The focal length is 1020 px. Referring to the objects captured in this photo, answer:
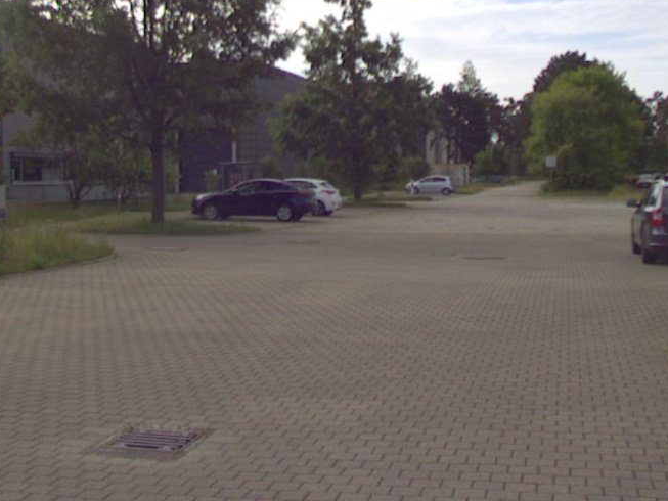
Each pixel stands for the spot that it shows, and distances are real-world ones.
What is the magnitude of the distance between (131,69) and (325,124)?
26.7 metres

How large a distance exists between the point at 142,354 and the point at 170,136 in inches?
811

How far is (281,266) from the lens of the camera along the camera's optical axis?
1796cm

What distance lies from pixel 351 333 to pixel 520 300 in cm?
319

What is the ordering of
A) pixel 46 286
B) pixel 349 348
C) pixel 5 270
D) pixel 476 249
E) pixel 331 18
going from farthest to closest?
pixel 331 18
pixel 476 249
pixel 5 270
pixel 46 286
pixel 349 348

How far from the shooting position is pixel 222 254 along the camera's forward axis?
69.6ft

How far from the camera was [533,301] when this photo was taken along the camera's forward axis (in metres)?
12.7

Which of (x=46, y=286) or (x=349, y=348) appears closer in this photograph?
(x=349, y=348)

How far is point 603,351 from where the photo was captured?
931 centimetres

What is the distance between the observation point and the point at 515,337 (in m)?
10.0

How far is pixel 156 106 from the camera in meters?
26.2

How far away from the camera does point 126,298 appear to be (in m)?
13.1

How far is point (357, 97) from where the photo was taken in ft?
179

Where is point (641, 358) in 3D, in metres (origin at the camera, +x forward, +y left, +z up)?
(8.85, -2.56, -0.87)

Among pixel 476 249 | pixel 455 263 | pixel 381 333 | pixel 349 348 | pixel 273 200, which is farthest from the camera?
pixel 273 200

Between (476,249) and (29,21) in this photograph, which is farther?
(29,21)

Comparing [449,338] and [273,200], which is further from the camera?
[273,200]

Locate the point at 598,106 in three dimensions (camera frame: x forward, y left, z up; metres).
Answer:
(81.28, -20.54, 10.98)

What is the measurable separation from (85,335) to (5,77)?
1909 centimetres

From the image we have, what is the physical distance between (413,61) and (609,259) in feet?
127

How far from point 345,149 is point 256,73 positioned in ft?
88.2

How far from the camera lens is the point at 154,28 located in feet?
87.6

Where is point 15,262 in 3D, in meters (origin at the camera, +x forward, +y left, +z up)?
(16.52, 5.27, -0.19)
